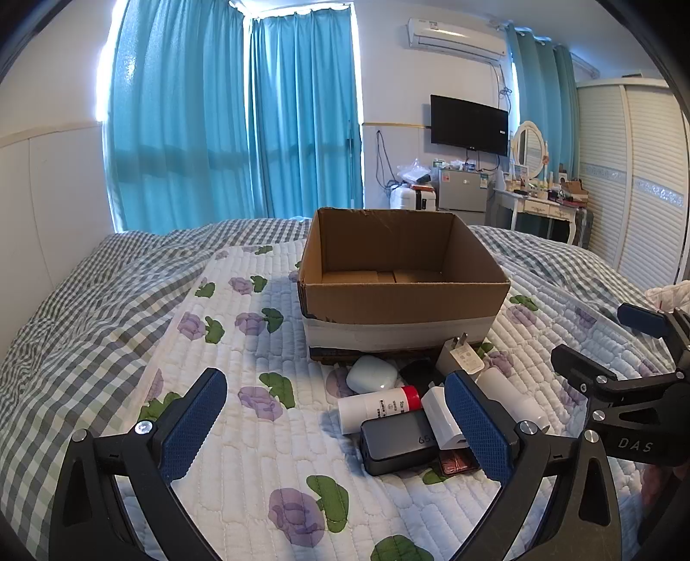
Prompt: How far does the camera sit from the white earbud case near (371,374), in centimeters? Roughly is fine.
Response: 26 centimeters.

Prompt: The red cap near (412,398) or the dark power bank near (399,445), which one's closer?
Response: The dark power bank.

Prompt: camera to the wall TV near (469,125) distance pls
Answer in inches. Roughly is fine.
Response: 64 inches.

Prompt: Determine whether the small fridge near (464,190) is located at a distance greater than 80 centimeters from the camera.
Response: Yep.

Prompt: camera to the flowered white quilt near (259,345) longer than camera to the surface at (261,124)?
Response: Nope.

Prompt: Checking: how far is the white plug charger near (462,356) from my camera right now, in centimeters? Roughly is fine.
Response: 25 centimeters.

